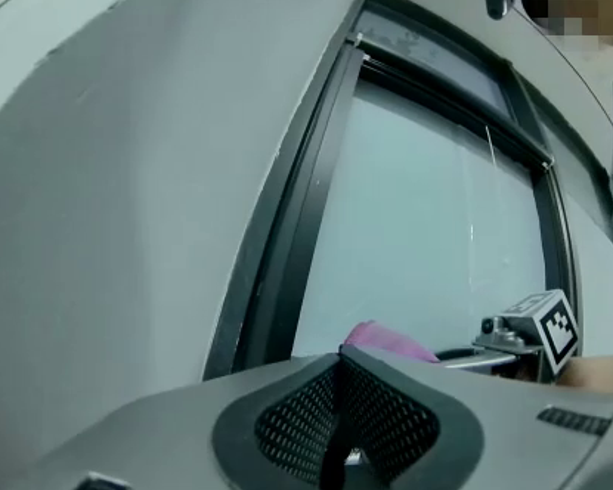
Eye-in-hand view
From the camera, how far is the spot at pixel (302, 253)? Roughly is fine. Don't use digits.
Answer:
thirty-one centimetres
Along the viewing direction, how far away is the spot at pixel (279, 104)? Roughly is fine. Don't use digits.
Answer:
thirty-five centimetres
Am I right that the spot at pixel (511, 259) is closer to the camera than the spot at pixel (222, 335), or not?
Answer:
no
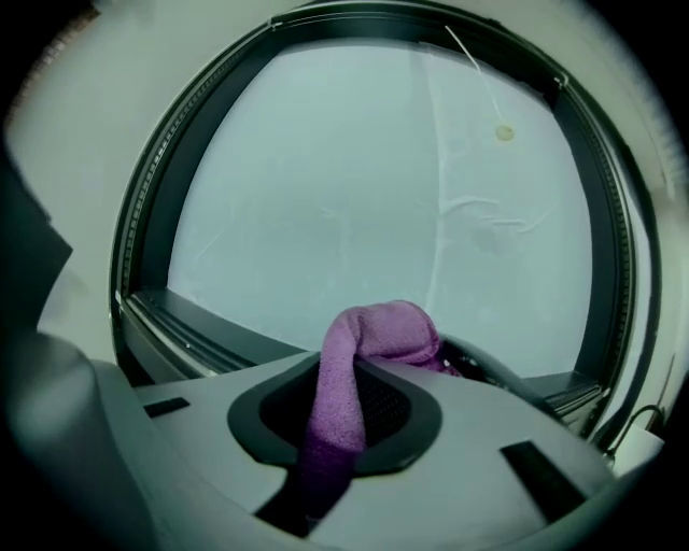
From the camera, how far is the spot at pixel (365, 224)? Roughly is fine. Don't use digits.
Answer:
seventeen centimetres
Along the viewing direction, how far away is the spot at pixel (447, 294)? Roughly is fine. Don't use digits.
Answer:
fifteen centimetres
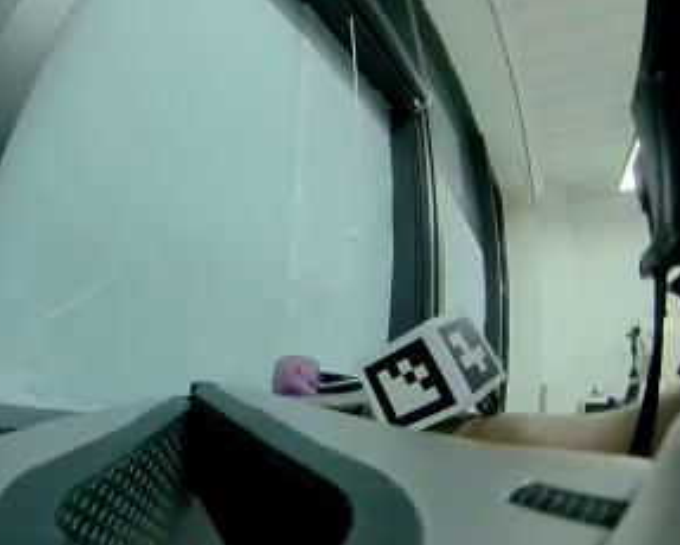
From the camera, how far is the spot at pixel (484, 358)? Roughly is fine. Don't use digits.
Answer:
twenty-seven centimetres
Along the viewing direction, how far away is the spot at pixel (425, 167)? Roughly is fine. Don't use digits.
Answer:
eighty-nine centimetres
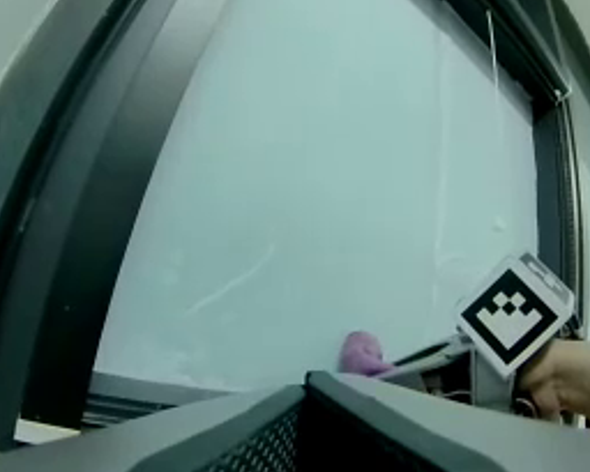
From the camera, how far is the spot at pixel (321, 67)? Roughly is fine. Don't use digits.
Answer:
thirty-nine centimetres
Along the viewing direction, how far away is the spot at pixel (144, 392)? Roughly is fine. Don't use digits.
Answer:
twenty-five centimetres
